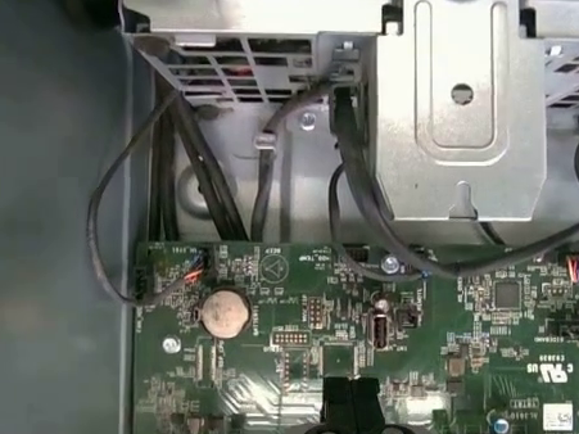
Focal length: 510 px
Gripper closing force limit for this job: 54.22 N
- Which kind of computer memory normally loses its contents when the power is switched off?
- RAM
- will need to grip the coin battery at (222,313), how wide is it
- 20 millimetres
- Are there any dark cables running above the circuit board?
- Yes
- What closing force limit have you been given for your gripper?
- 54.22 N
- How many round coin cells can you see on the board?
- One
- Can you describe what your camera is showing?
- The inside of an electronic device, with a green circuit board holding a coin cell, dark cables and silver metal brackets in a grey case, and black gripper tips at the bottom edge.
